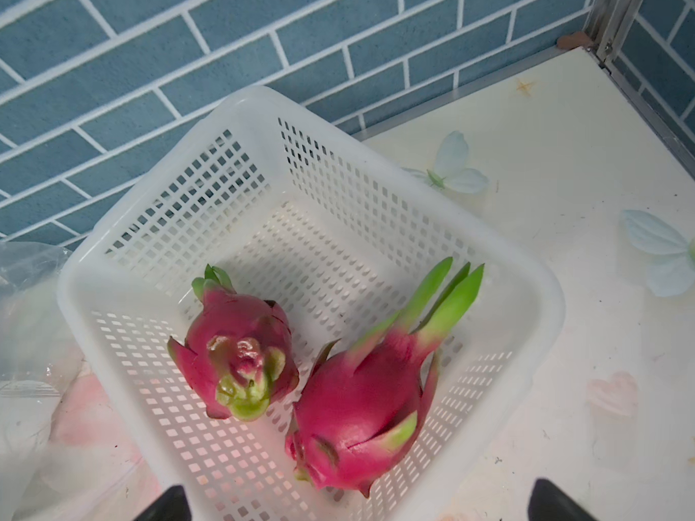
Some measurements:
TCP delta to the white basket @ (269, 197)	left 9.8 centimeters, up 0.9 centimeters, forward 34.5 centimeters
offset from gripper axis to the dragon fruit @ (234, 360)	left 8.7 centimeters, down 6.4 centimeters
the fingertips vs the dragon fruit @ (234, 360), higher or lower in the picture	lower
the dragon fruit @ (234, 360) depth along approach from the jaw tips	14.7 centimeters
